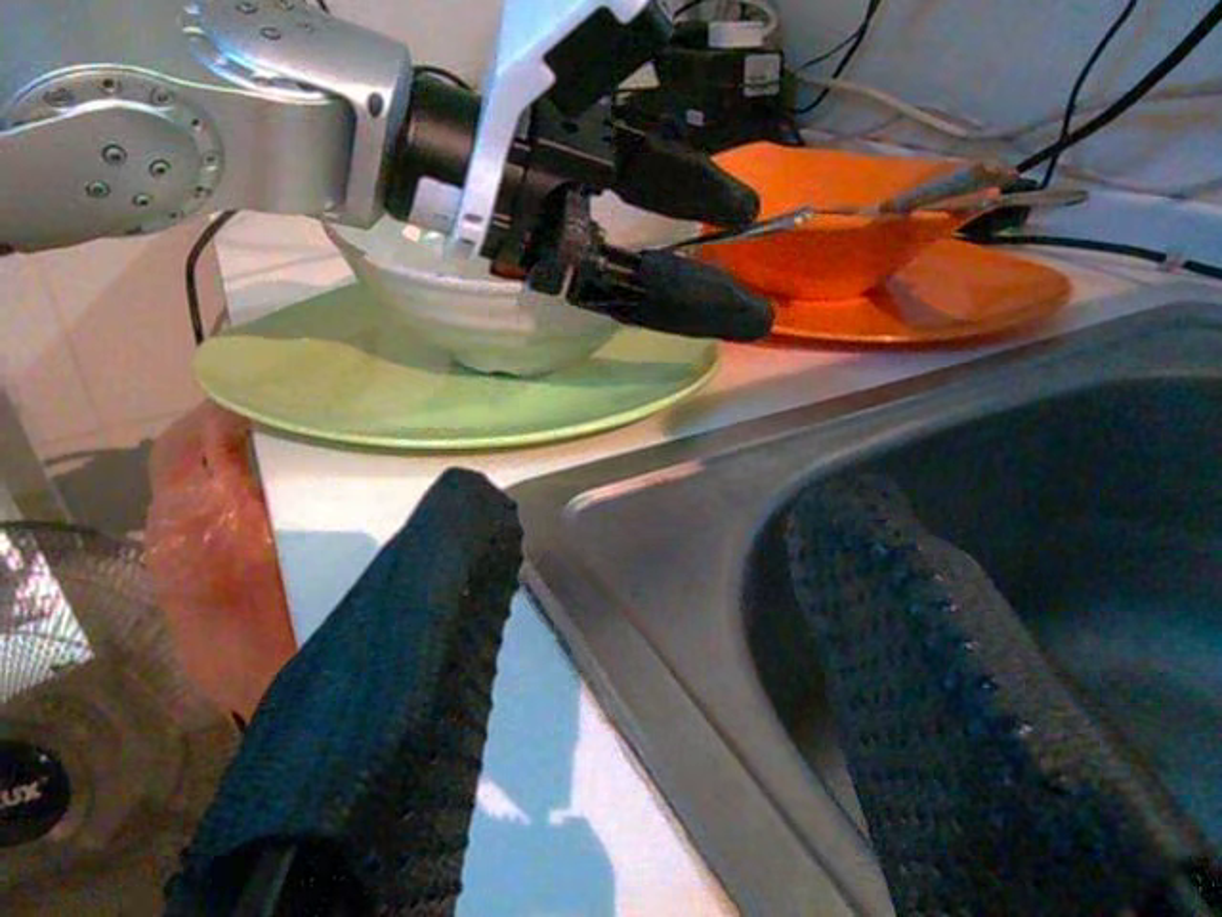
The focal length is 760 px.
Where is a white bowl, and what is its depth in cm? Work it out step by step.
Pixel: (499, 325)
Opposite edges: (333, 242), (575, 360)
Apparent size = √((575 - 333)² + (360 - 242)²) = 269 px
Physical size ≈ 10.9 cm
Depth = focal length · physical size / apparent size = 760 · 10.9 / 269 = 30.8 cm
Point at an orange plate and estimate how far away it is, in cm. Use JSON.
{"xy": [965, 291], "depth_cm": 41.5}
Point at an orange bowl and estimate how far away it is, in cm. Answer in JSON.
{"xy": [837, 256], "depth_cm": 38.7}
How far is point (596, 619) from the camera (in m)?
0.226
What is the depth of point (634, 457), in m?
0.293
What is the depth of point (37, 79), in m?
0.200
